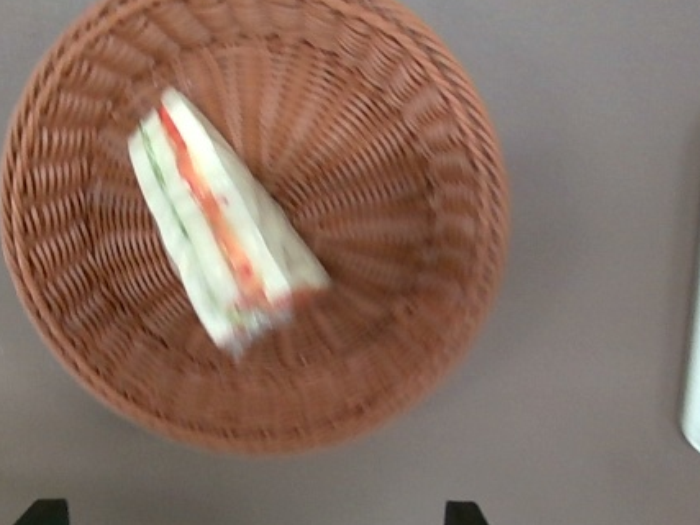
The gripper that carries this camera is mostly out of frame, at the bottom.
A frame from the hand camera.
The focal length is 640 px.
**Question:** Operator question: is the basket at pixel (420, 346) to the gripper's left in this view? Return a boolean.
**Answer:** False

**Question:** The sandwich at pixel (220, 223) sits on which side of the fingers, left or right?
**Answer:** Left

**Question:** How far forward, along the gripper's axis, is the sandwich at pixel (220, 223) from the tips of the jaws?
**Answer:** Approx. 6.7 in

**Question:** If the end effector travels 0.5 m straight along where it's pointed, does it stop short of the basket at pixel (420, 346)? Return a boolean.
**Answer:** False

